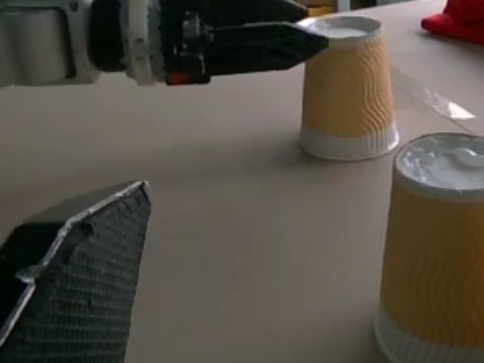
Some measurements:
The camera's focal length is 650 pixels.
The cup at 349,95 sits 420 mm from the camera.
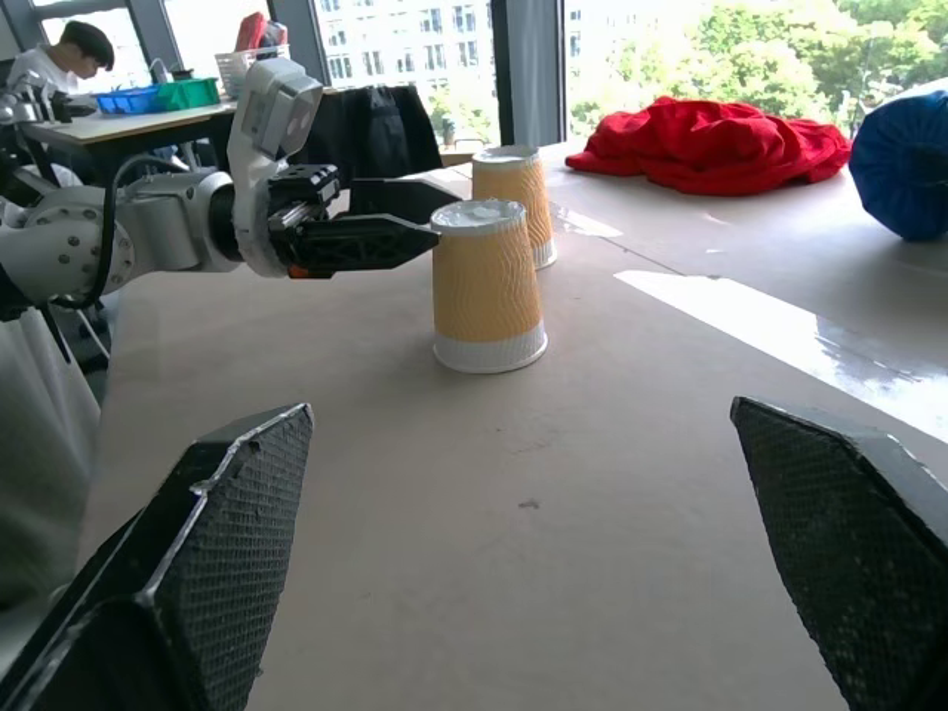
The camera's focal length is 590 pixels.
The cup at 489,317 sits 331 mm from the camera.
